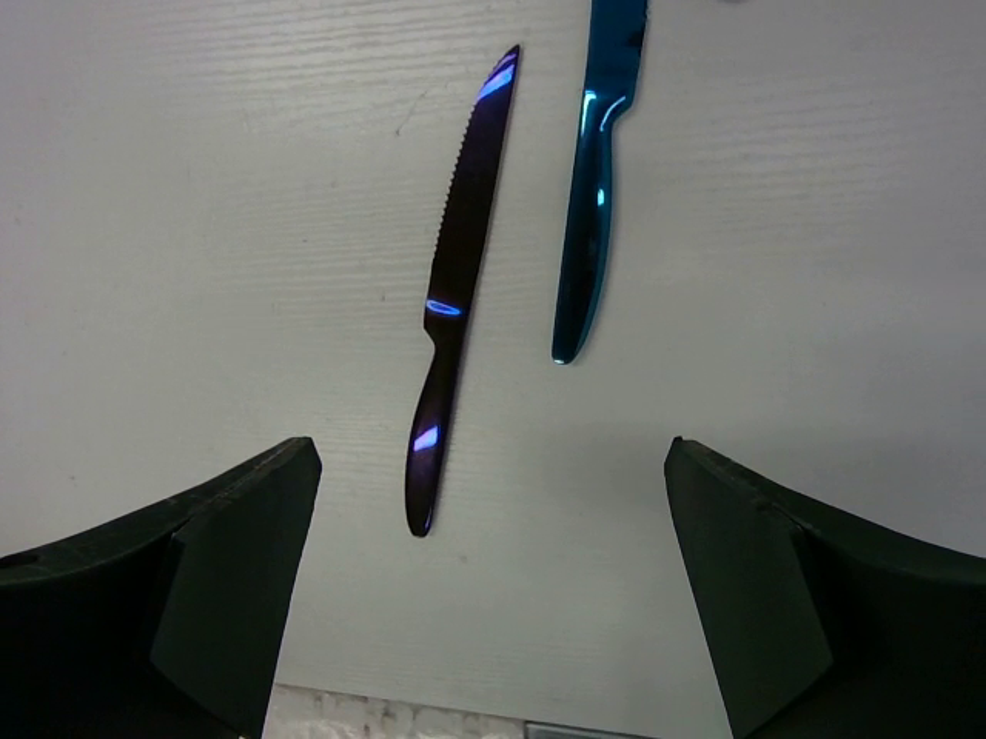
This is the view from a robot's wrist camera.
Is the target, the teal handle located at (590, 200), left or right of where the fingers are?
That's right.
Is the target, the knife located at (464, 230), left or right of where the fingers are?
That's left.
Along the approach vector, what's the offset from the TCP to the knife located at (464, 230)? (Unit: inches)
Approximately 4.8 in.
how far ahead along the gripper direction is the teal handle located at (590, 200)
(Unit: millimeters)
120 mm.
